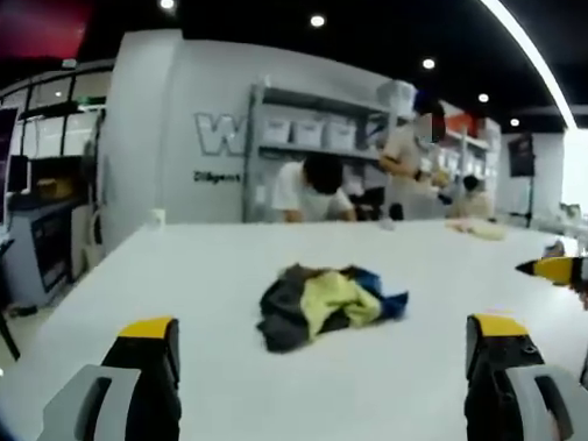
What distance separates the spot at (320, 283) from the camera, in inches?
17.1 in
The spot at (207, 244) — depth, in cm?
76.9 cm
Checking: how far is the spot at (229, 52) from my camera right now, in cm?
226.3 cm
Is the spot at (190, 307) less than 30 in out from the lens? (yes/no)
Yes
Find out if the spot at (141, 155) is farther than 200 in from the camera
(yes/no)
No
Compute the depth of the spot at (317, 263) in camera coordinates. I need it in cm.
64.2 cm
